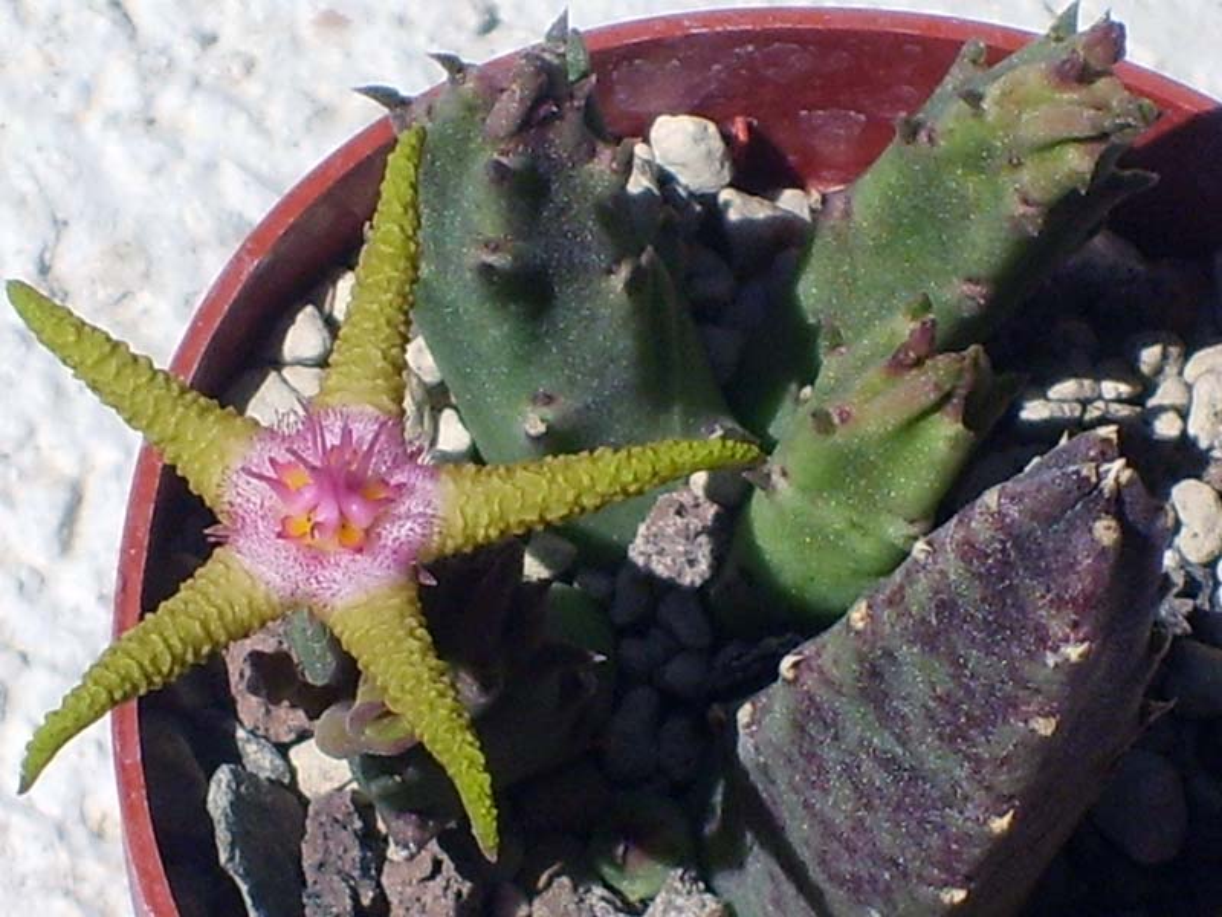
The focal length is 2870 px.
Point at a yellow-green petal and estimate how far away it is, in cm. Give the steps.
Position in the image: (562, 488)
Edge pixels: (440, 518), (752, 445)
Size in pixels = sqrt((752 - 440)^2 + (518 - 445)^2) = 320 px
True size ≈ 2.0 cm
Depth = focal length * true size / size in pixels = 2870 * 2.0 / 320 = 17.9 cm
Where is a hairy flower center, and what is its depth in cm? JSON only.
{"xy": [329, 494], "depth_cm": 18.7}
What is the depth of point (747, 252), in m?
0.275
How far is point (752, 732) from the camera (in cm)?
21.8
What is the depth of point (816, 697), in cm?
20.7
